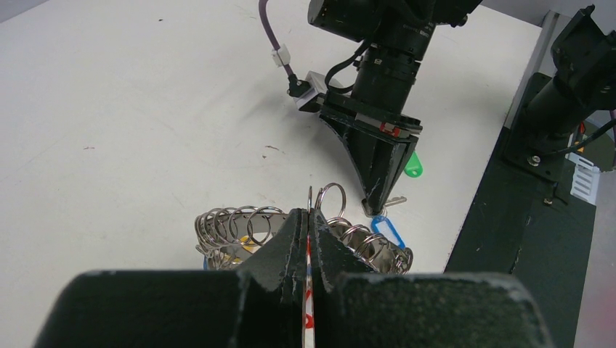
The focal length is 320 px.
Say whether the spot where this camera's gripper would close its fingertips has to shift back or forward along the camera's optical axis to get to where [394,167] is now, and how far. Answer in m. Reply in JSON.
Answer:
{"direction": "forward", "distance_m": 0.175}

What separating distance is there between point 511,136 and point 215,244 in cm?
41.2

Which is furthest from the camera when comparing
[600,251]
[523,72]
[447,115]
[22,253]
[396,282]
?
[523,72]

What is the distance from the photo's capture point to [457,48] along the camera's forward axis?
518mm

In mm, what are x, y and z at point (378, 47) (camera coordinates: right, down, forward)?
(62, -123, 300)

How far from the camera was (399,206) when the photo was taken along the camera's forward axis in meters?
0.357

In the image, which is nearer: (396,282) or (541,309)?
(396,282)

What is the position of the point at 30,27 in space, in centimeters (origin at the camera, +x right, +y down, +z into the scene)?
(-42.4, -22.4, 46.8)

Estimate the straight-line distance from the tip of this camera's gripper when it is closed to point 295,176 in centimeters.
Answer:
21.8

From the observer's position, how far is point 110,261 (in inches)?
11.86

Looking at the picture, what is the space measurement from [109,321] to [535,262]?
16.09 inches

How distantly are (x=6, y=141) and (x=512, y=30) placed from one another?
0.771 m

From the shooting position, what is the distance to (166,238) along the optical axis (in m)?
0.317

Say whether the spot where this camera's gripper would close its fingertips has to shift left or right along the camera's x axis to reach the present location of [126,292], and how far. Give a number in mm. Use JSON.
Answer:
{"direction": "left", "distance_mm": 18}

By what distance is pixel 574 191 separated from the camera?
0.391m

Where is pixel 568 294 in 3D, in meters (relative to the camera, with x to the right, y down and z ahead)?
(0.262, 0.122, 0.319)

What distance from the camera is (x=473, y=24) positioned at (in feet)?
1.830

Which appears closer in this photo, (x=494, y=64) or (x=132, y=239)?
(x=132, y=239)

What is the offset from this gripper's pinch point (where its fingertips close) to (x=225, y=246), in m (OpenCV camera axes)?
(-0.049, 0.022, 0.032)

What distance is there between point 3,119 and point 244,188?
310 millimetres

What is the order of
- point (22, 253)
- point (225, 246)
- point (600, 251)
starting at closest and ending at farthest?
point (225, 246), point (22, 253), point (600, 251)

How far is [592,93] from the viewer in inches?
13.58

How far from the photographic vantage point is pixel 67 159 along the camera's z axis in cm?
35.6

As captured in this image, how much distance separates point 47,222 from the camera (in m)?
0.316

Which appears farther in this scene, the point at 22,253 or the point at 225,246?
the point at 22,253

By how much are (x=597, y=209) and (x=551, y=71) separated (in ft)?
0.804

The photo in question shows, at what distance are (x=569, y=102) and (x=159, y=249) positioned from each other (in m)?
0.495
